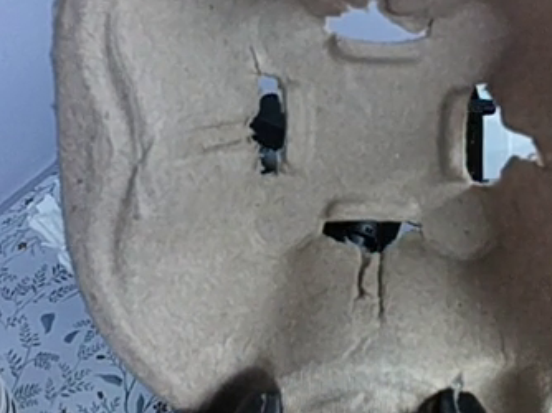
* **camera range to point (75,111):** 8 centimeters.
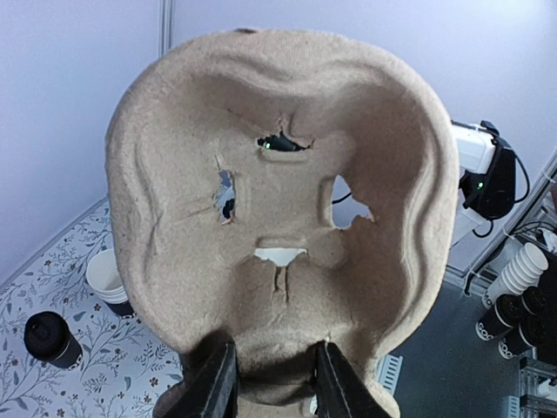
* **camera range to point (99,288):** 42 centimeters.
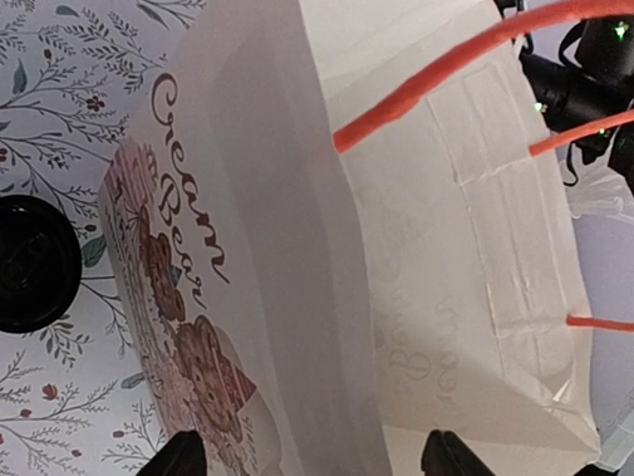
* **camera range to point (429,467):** 9 centimeters.
